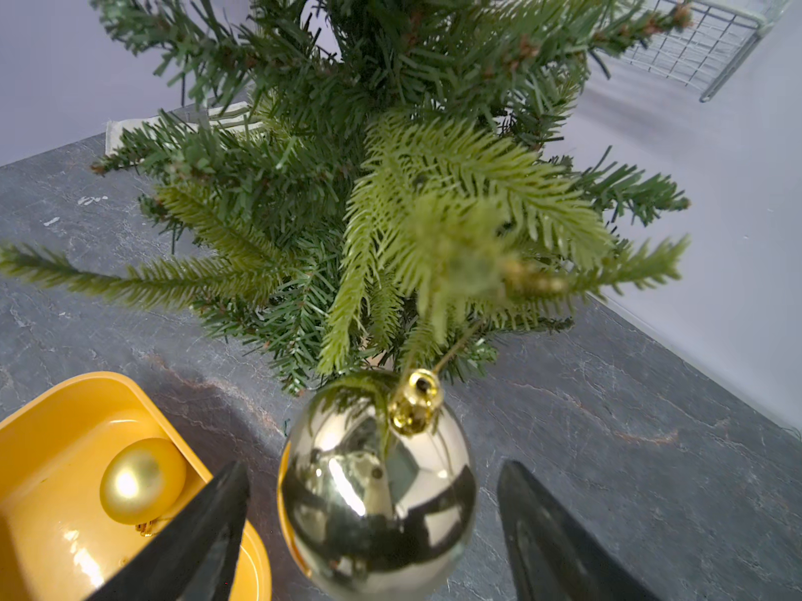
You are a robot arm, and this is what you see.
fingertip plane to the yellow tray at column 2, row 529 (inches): 4
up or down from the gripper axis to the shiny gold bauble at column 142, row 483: down
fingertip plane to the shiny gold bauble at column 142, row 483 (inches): 4
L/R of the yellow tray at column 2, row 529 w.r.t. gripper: left
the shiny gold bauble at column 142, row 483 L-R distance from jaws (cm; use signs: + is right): -18
